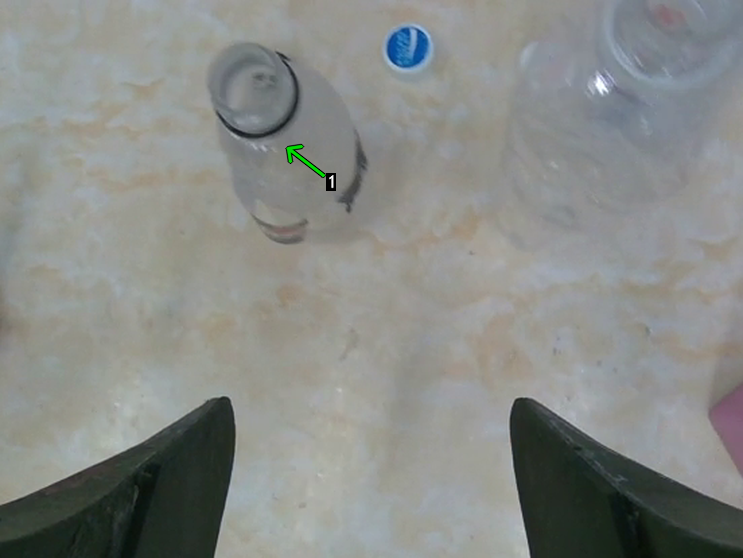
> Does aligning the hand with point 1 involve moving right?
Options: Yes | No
No
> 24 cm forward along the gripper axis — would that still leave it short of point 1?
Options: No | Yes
No
